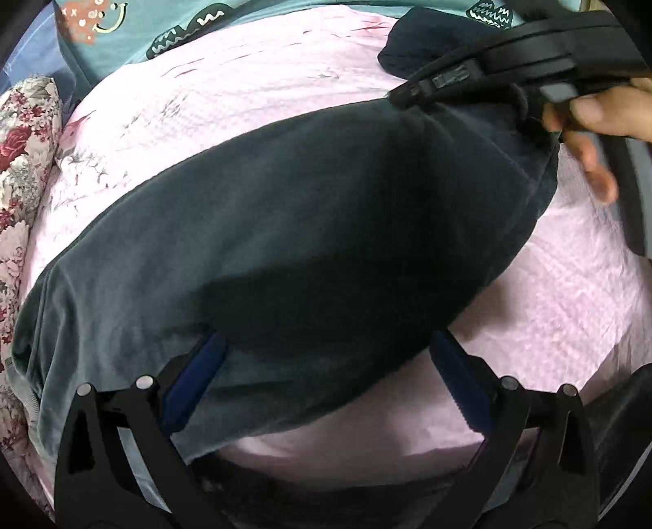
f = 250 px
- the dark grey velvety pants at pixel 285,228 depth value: 12.5cm
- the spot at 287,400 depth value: 10.2cm
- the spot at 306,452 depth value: 9.6cm
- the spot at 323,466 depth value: 9.2cm
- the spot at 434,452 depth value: 9.0cm
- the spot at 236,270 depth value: 11.9cm
